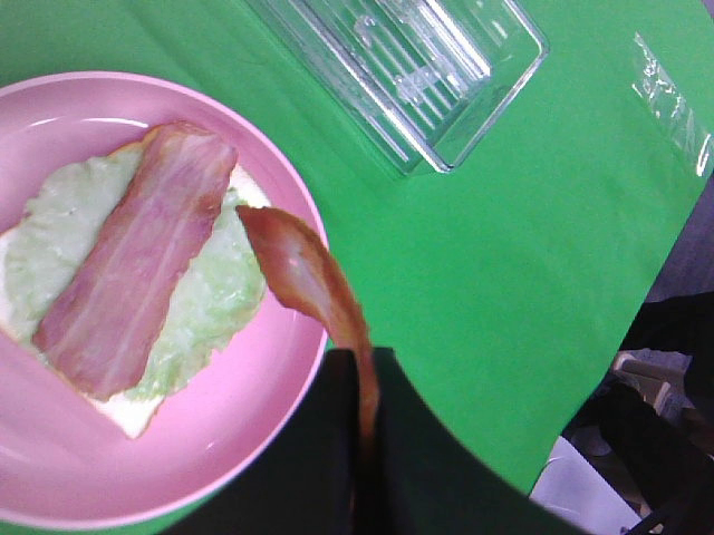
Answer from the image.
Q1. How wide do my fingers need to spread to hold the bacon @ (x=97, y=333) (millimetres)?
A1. roughly 41 millimetres

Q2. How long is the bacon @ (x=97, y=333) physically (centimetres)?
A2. 13.5 centimetres end to end.

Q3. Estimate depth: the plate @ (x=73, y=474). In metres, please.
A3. That's 0.260 metres.

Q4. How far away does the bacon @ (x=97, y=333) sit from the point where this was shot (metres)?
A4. It's roughly 0.249 metres from the lens.

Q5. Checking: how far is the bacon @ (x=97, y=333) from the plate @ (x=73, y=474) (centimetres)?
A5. About 7.0 centimetres apart.

